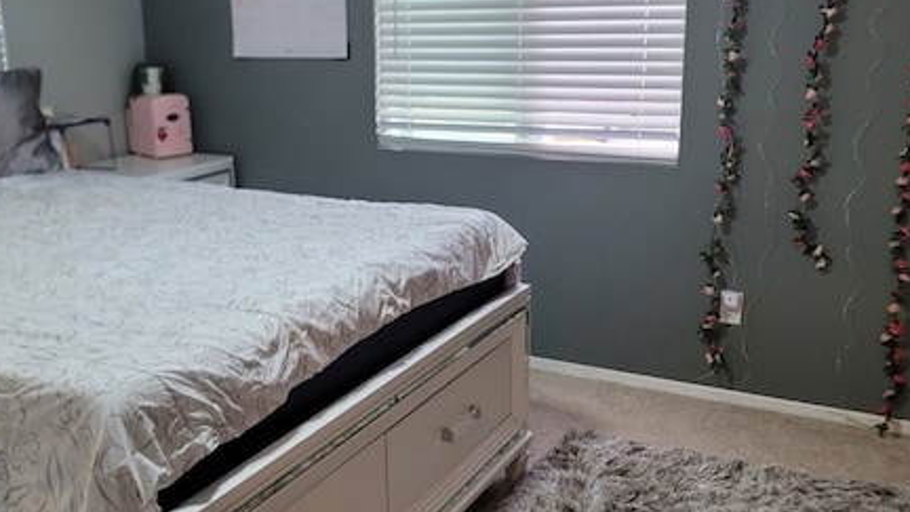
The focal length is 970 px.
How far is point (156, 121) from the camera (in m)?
3.996
